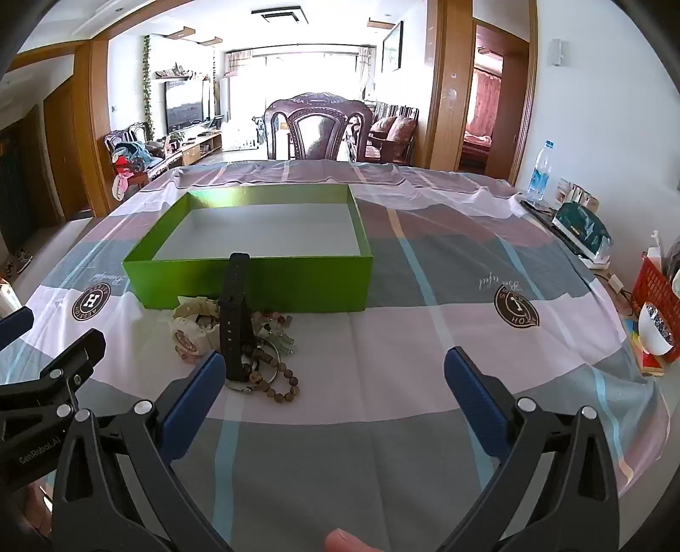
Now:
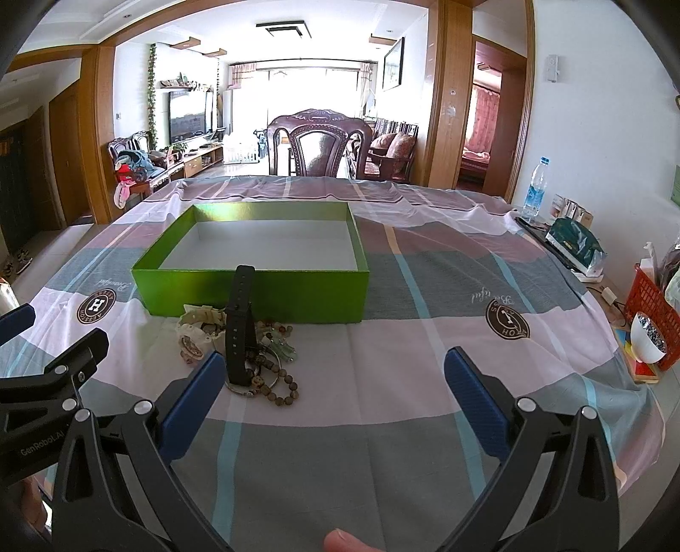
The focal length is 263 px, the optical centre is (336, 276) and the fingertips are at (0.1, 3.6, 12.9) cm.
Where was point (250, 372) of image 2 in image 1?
[248, 367]
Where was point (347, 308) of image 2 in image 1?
[349, 296]
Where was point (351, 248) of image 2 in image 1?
[353, 232]
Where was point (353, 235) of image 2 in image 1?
[355, 218]
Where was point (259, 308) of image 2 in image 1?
[256, 298]
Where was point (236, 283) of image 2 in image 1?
[229, 273]
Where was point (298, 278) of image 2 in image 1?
[297, 265]
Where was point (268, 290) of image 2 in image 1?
[265, 278]
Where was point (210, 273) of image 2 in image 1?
[204, 262]
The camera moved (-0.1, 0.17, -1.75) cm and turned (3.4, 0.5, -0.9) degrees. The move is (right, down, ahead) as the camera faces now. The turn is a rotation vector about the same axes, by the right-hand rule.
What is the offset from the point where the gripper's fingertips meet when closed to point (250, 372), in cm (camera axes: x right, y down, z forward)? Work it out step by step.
In image 1: (248, 367)
Lens distortion: too large to triangulate
Estimated depth ≈ 22.3 cm
Right of the camera ≈ -8.0 cm
Down from the camera ≈ 9.0 cm
From the fingertips = (right, down, depth) − fingertips = (-8.0, 9.0, 22.3) − (0.1, 3.6, 12.9) = (-8.1, 5.4, 9.4) cm
Between the fingers? no
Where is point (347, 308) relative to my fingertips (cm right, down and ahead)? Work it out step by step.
In image 1: (349, 296)
Lens distortion: small
With the camera's turn undone = (349, 296) rotated by (-3.4, -0.5, 0.9) degrees = (346, 312)
Parallax in y = 312 − 308 = 4 px, too small to triangulate
Estimated depth ≈ 28.5 cm
Right of the camera ≈ 1.1 cm
Down from the camera ≈ 3.6 cm
From the fingertips = (right, down, depth) − fingertips = (1.1, 3.6, 28.5) − (0.1, 3.6, 12.9) = (1.0, 0.0, 15.6) cm
Between the fingers? no
